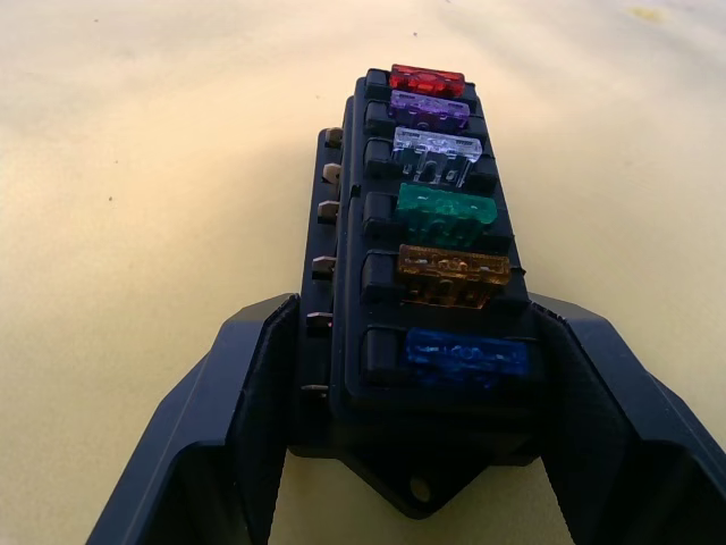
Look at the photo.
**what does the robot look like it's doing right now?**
It seems to be gripping or positioning a black fuse box on a pale surface.

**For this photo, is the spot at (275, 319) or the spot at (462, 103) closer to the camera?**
spot at (275, 319)

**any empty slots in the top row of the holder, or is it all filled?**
All six slots look filled.

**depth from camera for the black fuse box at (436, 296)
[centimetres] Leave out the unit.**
8.2

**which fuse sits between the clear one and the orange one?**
the green one

